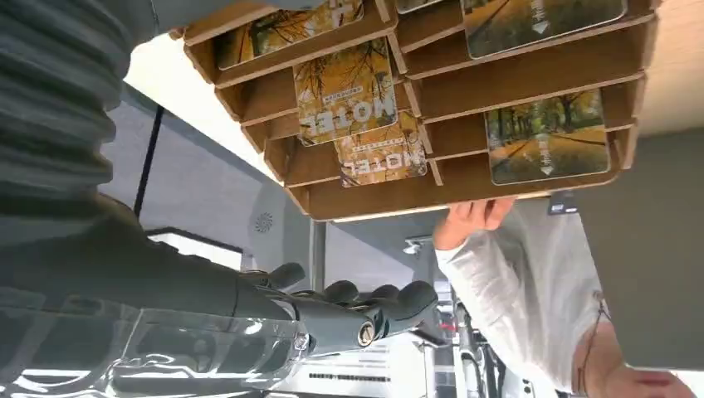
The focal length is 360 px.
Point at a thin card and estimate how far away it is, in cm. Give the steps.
Pixel: (379, 153)
Edge pixels: (338, 158), (420, 141)
Size in the image = √((420 − 338)² + (158 − 141)²) = 84 px
Actual size ≈ 5.2 cm
Depth = focal length × actual size ÷ size in the image = 360 × 5.2 ÷ 84 = 22.3 cm
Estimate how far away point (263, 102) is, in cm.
21.2
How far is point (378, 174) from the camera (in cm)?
21.9
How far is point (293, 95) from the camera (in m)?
0.20
